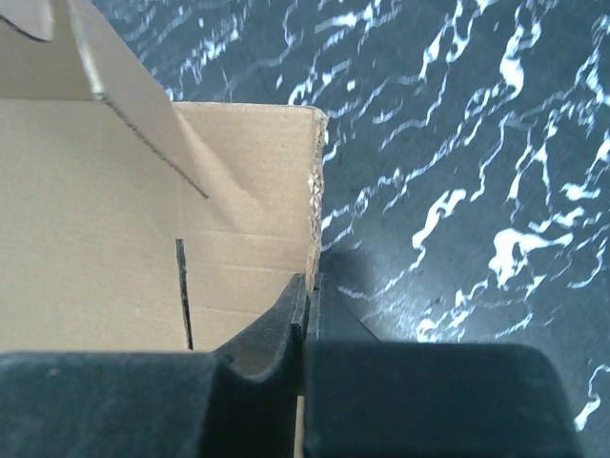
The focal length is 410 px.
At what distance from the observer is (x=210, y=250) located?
18.9cm

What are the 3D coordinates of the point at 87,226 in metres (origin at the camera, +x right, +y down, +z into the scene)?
(-0.104, -0.001, 0.205)

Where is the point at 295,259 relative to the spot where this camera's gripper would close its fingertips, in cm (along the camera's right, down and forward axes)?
(-0.6, -0.6, 3.0)

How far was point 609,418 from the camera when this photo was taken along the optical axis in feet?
0.740

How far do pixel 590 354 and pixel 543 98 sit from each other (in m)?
0.180

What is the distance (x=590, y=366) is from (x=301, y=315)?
227 mm

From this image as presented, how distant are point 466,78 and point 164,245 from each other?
0.824ft

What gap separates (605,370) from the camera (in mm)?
233

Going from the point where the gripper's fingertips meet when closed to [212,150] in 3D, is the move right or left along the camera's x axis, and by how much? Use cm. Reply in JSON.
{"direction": "left", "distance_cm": 4.1}

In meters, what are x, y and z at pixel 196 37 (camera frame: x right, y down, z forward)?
(-0.095, -0.169, 0.373)

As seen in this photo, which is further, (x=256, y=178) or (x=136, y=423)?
(x=256, y=178)

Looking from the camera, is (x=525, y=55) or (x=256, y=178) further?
(x=525, y=55)

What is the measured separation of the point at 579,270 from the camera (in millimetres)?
252

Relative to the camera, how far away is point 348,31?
0.342 meters

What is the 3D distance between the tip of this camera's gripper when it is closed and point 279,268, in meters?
0.036

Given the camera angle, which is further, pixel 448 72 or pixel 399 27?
pixel 399 27

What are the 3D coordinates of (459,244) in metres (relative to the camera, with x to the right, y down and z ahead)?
(0.105, 0.011, 0.273)

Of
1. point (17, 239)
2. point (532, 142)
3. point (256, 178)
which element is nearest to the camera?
point (256, 178)

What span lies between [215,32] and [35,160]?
0.222 meters

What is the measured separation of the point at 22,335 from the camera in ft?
0.768

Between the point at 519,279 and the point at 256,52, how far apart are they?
27.4 centimetres

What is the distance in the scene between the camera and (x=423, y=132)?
0.302m

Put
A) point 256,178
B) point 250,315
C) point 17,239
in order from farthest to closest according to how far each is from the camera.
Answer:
point 17,239 > point 250,315 > point 256,178

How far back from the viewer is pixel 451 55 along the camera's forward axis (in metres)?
0.316

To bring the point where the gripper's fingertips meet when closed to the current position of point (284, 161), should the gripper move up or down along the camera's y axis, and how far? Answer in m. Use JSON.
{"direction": "up", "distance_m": 0.046}

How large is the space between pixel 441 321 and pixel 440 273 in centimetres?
3.1

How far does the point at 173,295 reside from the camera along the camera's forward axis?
0.201m
